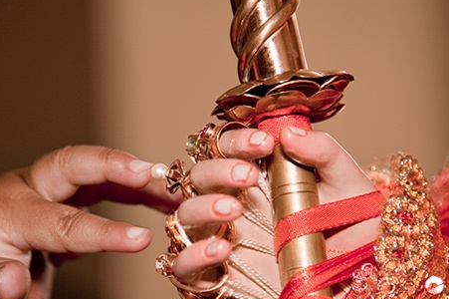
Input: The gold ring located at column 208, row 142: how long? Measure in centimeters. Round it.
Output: 2 centimeters
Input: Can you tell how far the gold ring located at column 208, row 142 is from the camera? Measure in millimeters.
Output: 267 millimeters
